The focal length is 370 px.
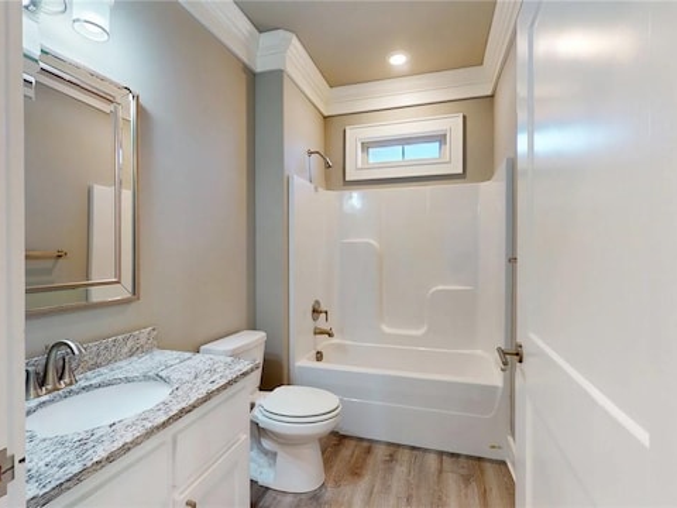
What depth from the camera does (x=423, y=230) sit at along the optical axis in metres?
2.93

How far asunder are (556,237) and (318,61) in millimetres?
2349

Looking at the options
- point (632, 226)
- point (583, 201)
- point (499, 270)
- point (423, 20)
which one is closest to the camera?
point (632, 226)

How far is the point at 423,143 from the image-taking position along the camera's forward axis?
3.06 m

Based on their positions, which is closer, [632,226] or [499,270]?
[632,226]

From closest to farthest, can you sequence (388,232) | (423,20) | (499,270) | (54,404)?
(54,404), (423,20), (499,270), (388,232)

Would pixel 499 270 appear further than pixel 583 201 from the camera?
Yes

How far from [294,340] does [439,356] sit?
117cm

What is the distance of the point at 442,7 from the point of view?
2045 mm

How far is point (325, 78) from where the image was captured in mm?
2890

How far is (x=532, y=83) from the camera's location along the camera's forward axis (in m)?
1.01

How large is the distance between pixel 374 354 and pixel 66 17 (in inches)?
105

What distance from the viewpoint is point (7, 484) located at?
46 cm

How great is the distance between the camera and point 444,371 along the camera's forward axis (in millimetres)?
2784

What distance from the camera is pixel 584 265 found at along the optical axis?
2.17 ft

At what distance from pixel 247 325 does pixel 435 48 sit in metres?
2.21

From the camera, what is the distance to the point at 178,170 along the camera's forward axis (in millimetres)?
1789

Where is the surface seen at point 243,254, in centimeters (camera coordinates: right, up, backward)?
(-59, 0, -231)

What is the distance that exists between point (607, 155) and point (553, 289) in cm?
35

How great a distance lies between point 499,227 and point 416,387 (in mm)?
1187

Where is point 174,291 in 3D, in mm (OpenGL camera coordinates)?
(-778, -178, -1759)

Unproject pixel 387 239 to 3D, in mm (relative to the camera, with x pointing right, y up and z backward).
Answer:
(409, 123, -3043)
